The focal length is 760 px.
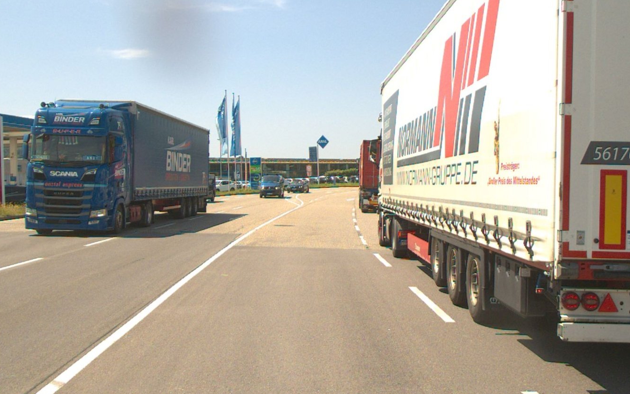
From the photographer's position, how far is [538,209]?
6152 mm

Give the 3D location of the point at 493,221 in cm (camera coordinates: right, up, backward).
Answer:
(180, -24, -772)

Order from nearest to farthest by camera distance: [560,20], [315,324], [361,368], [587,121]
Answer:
[587,121] < [560,20] < [361,368] < [315,324]

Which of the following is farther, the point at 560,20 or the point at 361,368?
the point at 361,368

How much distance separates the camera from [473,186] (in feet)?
27.8

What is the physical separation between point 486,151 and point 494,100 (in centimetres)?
54

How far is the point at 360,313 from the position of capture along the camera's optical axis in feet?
30.3

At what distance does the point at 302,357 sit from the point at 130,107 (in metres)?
18.6

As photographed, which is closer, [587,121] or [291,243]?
[587,121]

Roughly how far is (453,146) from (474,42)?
1.31 metres

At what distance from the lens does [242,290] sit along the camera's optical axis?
11206 mm

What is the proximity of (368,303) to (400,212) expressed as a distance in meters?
5.87

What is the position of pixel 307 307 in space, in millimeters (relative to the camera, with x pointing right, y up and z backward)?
(-94, -1339, -9709)

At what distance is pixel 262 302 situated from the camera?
1013 cm

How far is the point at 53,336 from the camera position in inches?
302

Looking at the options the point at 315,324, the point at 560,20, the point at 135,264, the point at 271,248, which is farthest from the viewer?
the point at 271,248

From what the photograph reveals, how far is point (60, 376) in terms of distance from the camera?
6129mm

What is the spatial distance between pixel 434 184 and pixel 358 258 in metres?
5.63

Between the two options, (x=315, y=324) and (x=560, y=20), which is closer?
(x=560, y=20)

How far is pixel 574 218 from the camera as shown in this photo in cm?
566

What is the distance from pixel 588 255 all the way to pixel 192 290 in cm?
713

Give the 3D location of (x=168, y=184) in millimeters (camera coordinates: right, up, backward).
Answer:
(-5656, 458, -29276)

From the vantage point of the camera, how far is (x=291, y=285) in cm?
1198
